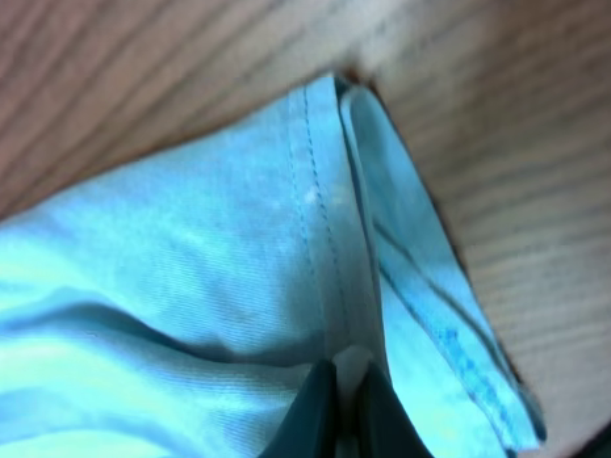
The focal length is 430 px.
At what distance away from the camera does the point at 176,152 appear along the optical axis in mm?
151

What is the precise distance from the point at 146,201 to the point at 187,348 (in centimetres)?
6.2

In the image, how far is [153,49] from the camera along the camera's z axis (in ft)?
0.455

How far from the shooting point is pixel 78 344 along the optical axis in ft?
0.602

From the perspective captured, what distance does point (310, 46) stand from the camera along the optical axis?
123 millimetres

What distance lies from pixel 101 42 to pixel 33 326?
0.397 feet

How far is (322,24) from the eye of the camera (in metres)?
0.119

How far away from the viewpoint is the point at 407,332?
153 millimetres

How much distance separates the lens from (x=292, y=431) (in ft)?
0.207

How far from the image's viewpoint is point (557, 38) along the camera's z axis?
103mm

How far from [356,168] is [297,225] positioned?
0.029 meters

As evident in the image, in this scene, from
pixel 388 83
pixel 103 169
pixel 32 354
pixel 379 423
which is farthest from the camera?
pixel 32 354

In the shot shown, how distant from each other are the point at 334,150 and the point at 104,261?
0.101 m

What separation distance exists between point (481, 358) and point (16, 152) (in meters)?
0.197

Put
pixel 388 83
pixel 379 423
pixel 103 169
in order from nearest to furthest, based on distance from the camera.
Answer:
1. pixel 379 423
2. pixel 388 83
3. pixel 103 169

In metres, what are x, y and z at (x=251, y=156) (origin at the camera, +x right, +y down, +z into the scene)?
(-0.017, -0.023, 0.139)

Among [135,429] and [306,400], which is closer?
[306,400]

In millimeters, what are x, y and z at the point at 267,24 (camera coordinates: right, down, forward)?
(-11, -59, 124)

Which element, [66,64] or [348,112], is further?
[66,64]

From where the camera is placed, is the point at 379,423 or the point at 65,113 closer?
the point at 379,423

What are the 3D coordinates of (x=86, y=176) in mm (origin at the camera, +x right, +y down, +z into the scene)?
(-85, -20, 174)

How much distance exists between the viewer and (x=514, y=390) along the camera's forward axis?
0.516 ft

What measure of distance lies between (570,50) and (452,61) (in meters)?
0.030
